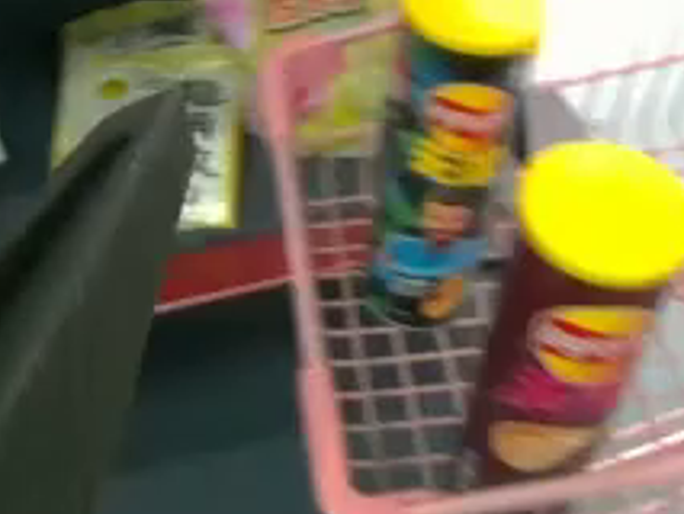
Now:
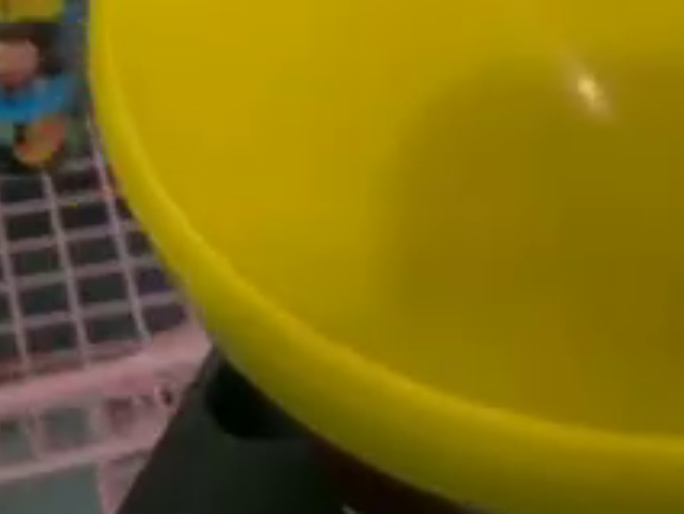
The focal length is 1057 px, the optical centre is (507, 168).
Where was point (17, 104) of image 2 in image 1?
[438, 261]
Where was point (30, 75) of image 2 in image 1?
[455, 235]
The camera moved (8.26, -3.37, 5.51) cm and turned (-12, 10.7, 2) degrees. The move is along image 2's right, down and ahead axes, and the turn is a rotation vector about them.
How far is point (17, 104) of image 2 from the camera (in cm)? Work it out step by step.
In image 1: (438, 261)
Lens distortion: small
Corrected for the turn = (438, 261) rotated by (12, -10.7, -2) degrees = (233, 44)
Shift in x = 233 - 17 = 216 px
Pixels from centre = 233 - 507 = -274 px
Depth = (focal length × move right - pixels from centre × move ahead) / shift = (1057 × 8.26 - (-274) × 5.51) / 216 = (8730.82 - (-1509.74)) / 216 = 10240.56 / 216 = 47.4 cm
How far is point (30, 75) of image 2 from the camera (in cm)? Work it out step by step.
In image 1: (455, 235)
Lens distortion: small
Corrected for the turn = (455, 235) rotated by (12, -10.7, -2) degrees = (249, 16)
Shift in x = 249 - 30 = 219 px
Pixels from centre = 249 - 507 = -258 px
Depth = (focal length × move right - pixels from centre × move ahead) / shift = (1057 × 8.26 - (-258) × 5.51) / 219 = (8730.82 - (-1421.58)) / 219 = 10152.4 / 219 = 46.4 cm
